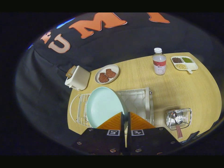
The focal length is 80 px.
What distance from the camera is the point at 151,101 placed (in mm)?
302

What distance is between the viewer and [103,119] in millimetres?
200

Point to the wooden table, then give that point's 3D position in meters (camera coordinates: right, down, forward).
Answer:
[182,91], at (0.319, 0.034, 0.239)

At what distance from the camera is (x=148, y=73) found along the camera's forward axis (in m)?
0.379

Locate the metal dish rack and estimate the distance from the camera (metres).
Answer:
(138,100), 0.331 metres

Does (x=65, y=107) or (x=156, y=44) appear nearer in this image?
(x=156, y=44)

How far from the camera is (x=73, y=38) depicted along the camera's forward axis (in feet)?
1.372

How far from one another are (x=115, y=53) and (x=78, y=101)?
50.4cm

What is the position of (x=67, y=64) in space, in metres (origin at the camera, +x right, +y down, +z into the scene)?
(-0.523, -0.254, 0.738)

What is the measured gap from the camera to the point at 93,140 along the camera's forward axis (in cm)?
5.5

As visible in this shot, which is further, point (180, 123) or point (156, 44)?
point (156, 44)

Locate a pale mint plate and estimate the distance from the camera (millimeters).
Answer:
(104,106), 214 millimeters

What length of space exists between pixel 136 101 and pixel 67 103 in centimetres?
104.1

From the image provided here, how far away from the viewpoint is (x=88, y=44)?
0.473 meters

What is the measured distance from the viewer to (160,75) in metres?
0.332

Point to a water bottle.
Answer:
[159,62]

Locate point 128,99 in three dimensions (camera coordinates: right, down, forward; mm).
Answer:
(81, 85, 357)

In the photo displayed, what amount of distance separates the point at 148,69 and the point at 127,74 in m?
0.133

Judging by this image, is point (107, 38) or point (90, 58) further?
point (90, 58)

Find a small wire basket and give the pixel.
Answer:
(183, 116)

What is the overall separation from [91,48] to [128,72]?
1.168 feet

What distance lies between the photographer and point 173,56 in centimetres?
33.5

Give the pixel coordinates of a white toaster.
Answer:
(77,77)
